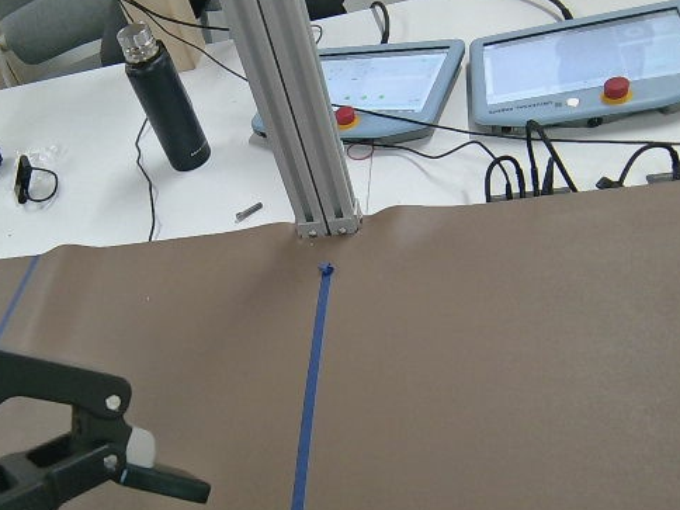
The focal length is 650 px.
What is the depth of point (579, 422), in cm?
49.8
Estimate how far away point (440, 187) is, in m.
0.860
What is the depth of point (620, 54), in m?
0.880
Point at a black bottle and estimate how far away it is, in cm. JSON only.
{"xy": [167, 99], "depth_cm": 97.9}
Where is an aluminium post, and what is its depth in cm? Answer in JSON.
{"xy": [288, 107], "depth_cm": 58.2}
